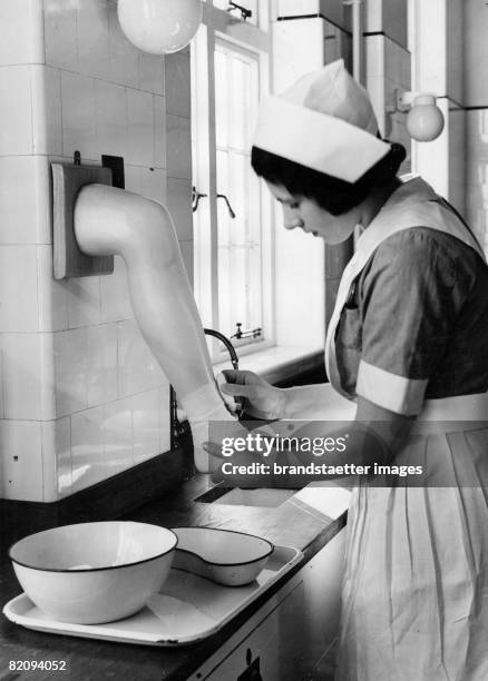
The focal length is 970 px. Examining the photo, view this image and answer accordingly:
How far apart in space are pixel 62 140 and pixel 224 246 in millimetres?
982

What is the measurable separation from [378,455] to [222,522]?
51 cm

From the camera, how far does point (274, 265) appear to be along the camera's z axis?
8.93 feet

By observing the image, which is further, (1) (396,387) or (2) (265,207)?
(2) (265,207)

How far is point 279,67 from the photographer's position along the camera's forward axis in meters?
2.56

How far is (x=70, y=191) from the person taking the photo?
4.84 ft

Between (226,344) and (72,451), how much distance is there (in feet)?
1.65

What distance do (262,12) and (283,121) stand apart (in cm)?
140

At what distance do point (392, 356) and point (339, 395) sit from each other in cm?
34

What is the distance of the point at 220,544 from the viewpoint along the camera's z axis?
1372mm

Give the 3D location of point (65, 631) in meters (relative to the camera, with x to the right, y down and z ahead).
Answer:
(-0.21, 0.34, 1.12)

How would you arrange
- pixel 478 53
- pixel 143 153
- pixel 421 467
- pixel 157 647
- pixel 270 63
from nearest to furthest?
1. pixel 157 647
2. pixel 421 467
3. pixel 143 153
4. pixel 270 63
5. pixel 478 53

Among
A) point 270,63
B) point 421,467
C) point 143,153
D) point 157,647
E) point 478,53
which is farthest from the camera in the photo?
point 478,53

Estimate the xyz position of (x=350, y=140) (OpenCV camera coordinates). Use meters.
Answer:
(0.13, -0.25, 1.21)

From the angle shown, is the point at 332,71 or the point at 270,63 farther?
the point at 270,63

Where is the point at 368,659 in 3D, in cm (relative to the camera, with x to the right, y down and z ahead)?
(18, 45, 138)

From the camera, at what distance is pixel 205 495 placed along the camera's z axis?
1831 mm

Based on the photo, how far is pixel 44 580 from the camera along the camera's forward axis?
3.58 feet

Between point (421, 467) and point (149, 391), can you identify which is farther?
point (149, 391)

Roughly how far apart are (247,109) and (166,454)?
40.8 inches

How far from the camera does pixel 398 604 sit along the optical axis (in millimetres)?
1351

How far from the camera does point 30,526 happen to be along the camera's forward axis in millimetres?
1480

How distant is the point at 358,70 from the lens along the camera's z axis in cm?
294
